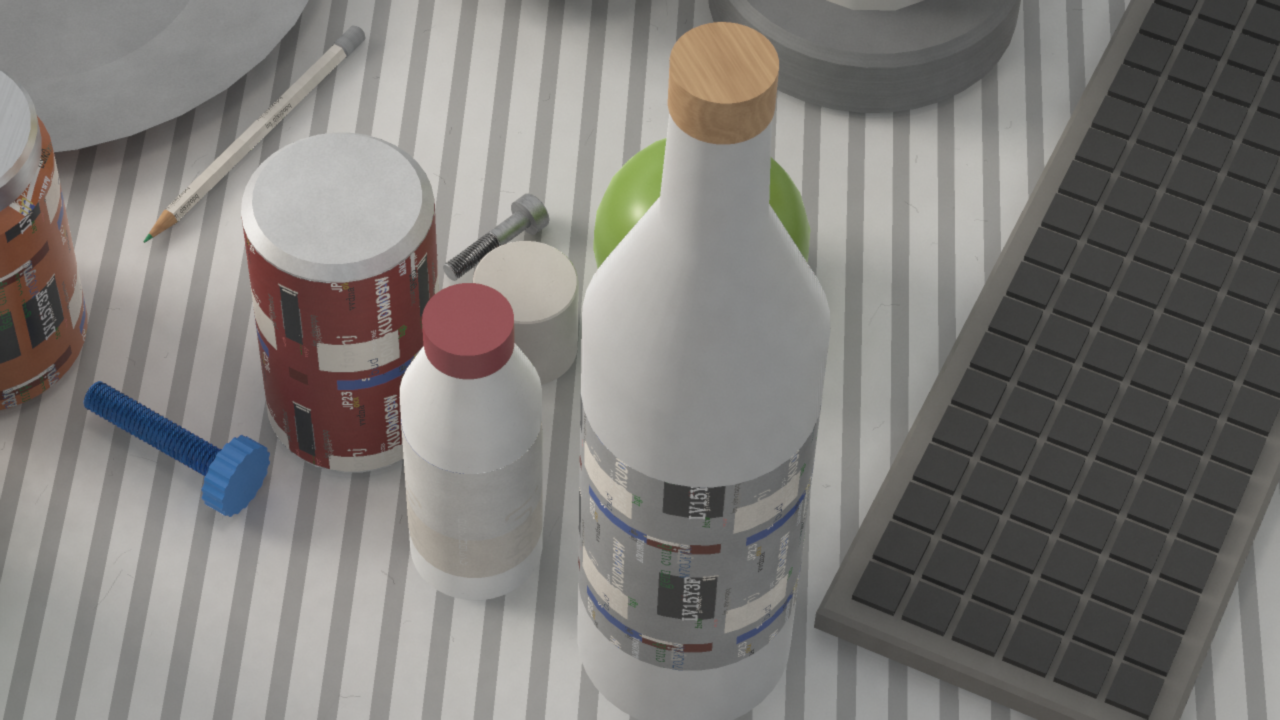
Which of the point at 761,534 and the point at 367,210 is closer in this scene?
the point at 761,534

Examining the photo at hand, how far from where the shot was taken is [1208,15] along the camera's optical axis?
120.7cm

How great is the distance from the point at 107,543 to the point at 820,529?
259mm

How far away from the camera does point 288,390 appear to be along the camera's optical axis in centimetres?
104.7

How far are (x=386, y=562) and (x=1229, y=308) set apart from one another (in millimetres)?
334

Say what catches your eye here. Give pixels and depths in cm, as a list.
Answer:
- bolt (518,222): 114.0 cm

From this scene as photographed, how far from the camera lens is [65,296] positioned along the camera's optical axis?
3.522 ft

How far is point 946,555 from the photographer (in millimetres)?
1046

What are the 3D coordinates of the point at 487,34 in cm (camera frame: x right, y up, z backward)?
(-6.3, 13.5, -121.4)

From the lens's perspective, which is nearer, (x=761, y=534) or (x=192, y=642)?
(x=761, y=534)

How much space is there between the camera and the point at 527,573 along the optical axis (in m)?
1.053

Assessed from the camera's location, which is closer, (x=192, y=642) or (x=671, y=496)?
(x=671, y=496)

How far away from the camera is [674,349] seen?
86.1 cm

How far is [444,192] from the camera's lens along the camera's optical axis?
1.163 meters

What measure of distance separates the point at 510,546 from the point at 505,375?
87 millimetres

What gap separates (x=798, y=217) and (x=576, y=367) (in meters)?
0.103

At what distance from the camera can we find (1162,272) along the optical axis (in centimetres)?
112.6

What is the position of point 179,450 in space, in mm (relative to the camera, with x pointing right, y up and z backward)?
(-167, -33, -1064)
